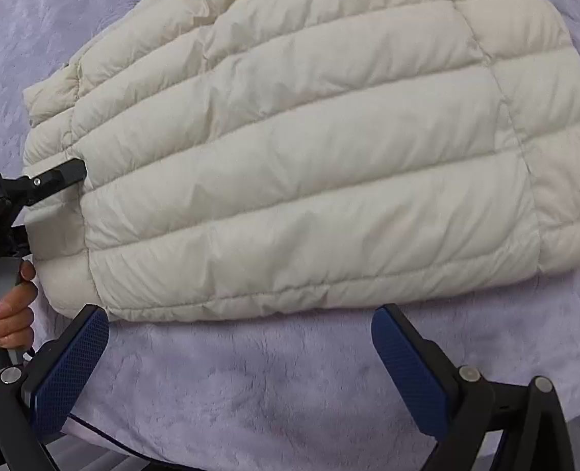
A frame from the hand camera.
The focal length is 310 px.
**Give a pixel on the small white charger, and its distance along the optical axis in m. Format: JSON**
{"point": null, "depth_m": null}

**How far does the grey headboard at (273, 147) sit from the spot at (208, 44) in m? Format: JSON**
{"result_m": null}

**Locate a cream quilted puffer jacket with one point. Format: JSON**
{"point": [324, 150]}

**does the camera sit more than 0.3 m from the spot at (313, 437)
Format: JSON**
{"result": false}

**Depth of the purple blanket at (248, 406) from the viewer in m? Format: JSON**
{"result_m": 0.220}

